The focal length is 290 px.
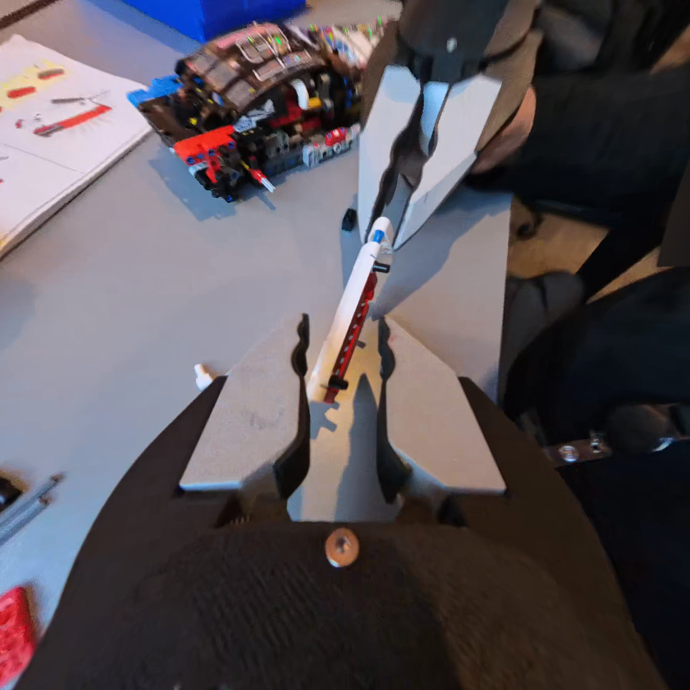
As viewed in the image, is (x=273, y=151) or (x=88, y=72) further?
(x=88, y=72)

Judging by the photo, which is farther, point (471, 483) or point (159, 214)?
point (159, 214)

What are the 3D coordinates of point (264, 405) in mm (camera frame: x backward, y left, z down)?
(-82, 23, 17)

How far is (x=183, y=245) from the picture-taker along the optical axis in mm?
226

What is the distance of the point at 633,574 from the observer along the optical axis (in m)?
0.162

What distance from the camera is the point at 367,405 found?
18.8cm

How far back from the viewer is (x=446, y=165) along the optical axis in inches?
6.25

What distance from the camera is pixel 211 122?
0.216 metres

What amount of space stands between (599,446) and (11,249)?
43.4 centimetres

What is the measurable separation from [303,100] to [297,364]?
23.7 cm

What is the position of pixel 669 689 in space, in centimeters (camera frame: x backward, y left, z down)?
(-15.2, -17.0, 18.1)

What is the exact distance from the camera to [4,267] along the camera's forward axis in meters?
0.204

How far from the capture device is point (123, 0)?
0.369m

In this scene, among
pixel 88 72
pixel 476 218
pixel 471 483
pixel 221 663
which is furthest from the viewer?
pixel 88 72

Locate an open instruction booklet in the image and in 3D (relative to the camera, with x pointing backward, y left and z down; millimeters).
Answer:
(56, 123), at (-264, 264, -202)

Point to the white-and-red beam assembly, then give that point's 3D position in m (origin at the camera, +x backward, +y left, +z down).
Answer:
[349, 321], at (-0.148, -0.002, -0.012)

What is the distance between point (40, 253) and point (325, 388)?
0.239 metres

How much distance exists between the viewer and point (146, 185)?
9.74 inches

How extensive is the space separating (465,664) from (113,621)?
0.163ft
